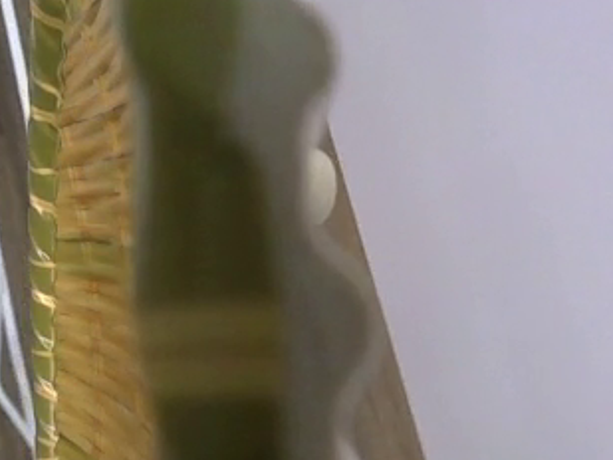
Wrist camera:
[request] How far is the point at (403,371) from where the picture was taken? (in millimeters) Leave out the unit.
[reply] 499
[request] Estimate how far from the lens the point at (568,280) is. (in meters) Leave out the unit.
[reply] 0.431
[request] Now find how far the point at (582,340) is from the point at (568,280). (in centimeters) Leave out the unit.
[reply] 3.3
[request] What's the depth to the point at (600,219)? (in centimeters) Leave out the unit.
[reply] 41.8
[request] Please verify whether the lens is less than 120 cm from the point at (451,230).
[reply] yep
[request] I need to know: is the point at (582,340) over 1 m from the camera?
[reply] nope
